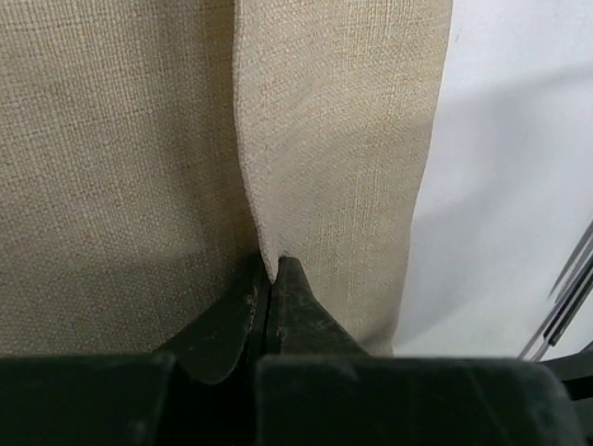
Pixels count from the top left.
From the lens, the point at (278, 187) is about 129 millimeters away.
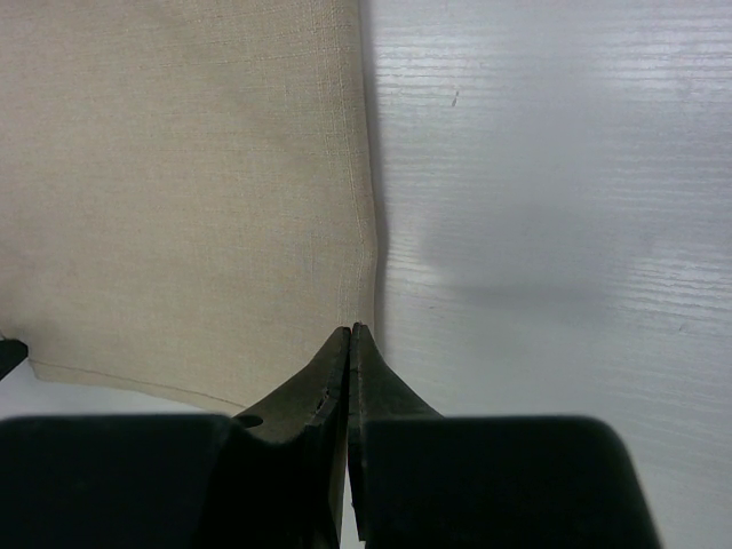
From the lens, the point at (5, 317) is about 309 millimeters away.
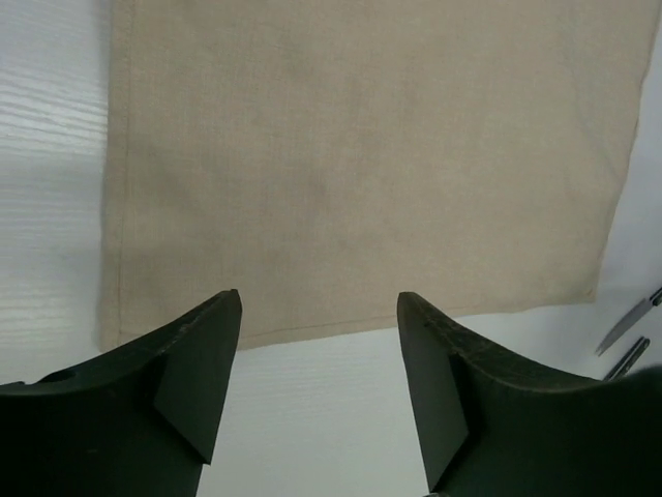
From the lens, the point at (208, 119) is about 230 millimeters away.
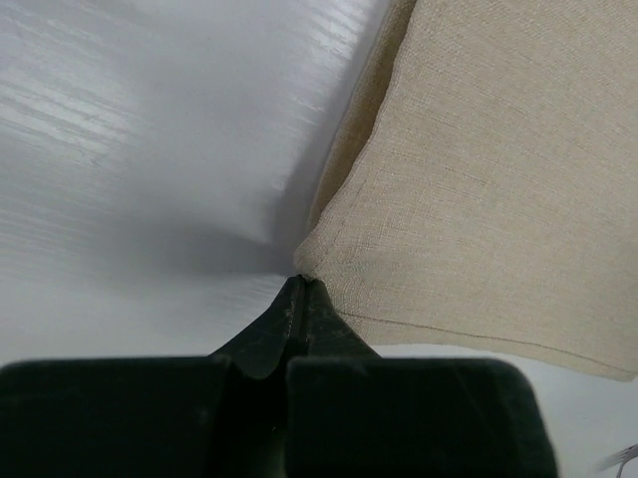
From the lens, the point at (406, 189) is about 149 millimeters away.
